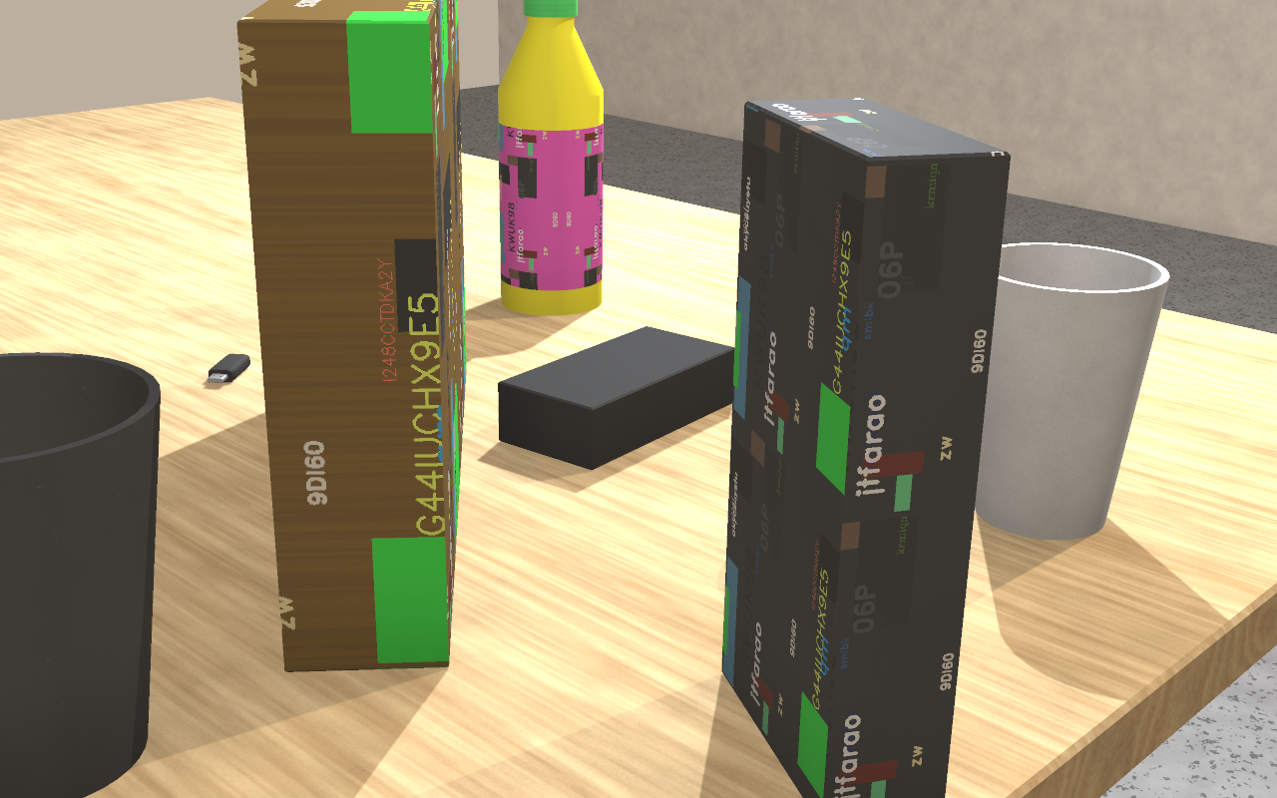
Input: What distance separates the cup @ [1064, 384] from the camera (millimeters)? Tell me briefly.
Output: The cup @ [1064, 384] sits about 559 mm away.
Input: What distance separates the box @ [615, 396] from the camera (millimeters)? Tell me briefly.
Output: The box @ [615, 396] sits about 651 mm away.
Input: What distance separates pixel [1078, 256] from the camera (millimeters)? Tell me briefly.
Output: Pixel [1078, 256] sits about 608 mm away.
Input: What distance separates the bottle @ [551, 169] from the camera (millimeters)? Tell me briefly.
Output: The bottle @ [551, 169] sits about 831 mm away.
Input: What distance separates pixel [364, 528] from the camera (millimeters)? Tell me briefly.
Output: Pixel [364, 528] sits about 469 mm away.
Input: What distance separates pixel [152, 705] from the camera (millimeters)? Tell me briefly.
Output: Pixel [152, 705] sits about 465 mm away.
